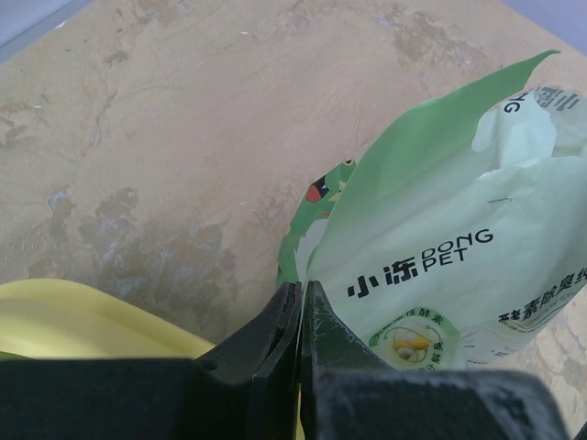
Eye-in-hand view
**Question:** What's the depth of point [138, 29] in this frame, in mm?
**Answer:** 432 millimeters

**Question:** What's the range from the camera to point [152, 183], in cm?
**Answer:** 37.0 centimeters

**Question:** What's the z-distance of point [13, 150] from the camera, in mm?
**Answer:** 368 millimeters

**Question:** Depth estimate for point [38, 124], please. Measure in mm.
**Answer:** 380 millimeters

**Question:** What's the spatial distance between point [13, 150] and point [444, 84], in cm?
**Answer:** 44.6 centimeters

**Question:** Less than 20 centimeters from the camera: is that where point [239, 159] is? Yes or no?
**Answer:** no

